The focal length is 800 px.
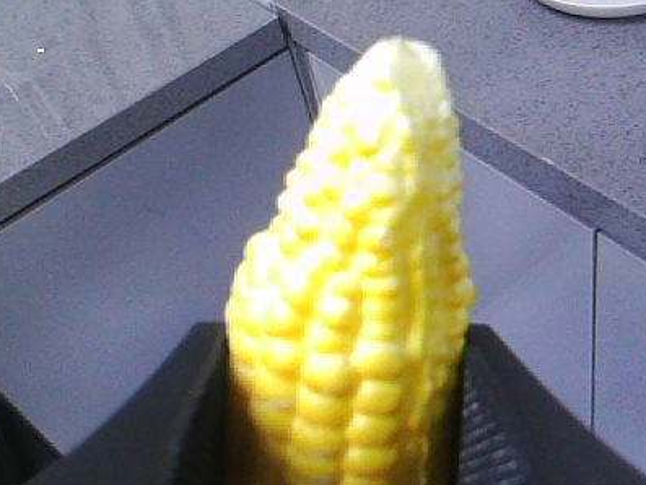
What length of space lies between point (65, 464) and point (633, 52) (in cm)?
68.7

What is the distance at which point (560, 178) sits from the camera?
0.620 m

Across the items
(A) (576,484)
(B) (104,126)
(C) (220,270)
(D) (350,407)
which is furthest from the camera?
(C) (220,270)

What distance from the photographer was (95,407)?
1.055 metres

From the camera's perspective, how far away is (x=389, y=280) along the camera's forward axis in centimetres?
9.9

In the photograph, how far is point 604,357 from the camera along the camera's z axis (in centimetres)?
72.9

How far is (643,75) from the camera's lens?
2.158ft

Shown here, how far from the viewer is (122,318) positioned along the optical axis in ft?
3.227

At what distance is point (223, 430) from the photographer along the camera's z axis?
4.37 inches

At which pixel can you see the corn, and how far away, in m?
[363, 305], 0.100 m

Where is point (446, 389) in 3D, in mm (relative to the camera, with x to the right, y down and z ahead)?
(17, 20, 109)

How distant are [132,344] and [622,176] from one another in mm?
655

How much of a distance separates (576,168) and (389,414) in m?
0.546

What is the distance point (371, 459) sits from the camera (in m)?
0.105

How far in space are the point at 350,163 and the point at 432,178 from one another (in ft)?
0.034

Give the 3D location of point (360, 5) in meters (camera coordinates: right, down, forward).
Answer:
(0.039, -0.246, 0.821)

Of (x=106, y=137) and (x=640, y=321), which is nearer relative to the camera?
(x=640, y=321)

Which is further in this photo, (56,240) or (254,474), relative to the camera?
(56,240)
